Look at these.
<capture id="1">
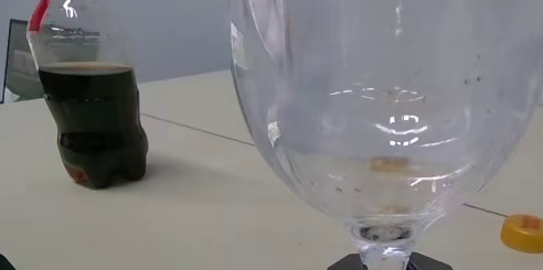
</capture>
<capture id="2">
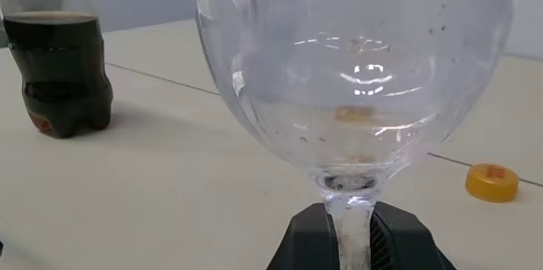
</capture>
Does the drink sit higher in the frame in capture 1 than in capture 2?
No

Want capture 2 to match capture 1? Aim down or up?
Up

